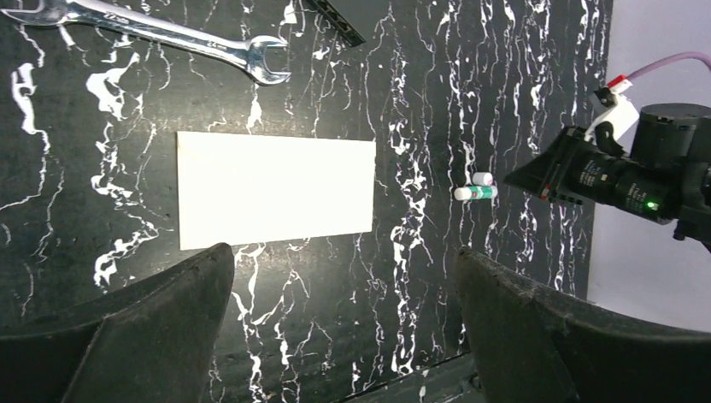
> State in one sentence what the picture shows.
The picture shows a gripper's view of a black, white-veined tabletop with a wrench, a white rectangle and another robot arm nearby.
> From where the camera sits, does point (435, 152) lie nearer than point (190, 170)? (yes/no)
no
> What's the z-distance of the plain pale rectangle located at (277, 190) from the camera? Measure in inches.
15.2 in
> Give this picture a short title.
Robot workspace on dark marbled surface
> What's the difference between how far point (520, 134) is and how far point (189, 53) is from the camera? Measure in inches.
11.0 in
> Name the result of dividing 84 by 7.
12
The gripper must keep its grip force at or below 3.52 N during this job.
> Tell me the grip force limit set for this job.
3.52 N
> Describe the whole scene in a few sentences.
A dark surface with white marble-like veins holds a metal wrench, a blank white rectangle and a small green and white cylindrical item. A black robot arm with a pinkish cable reaches in from the right, and part of a black object shows at the top edge. Dark gripper fingers frame the bottom of the view.
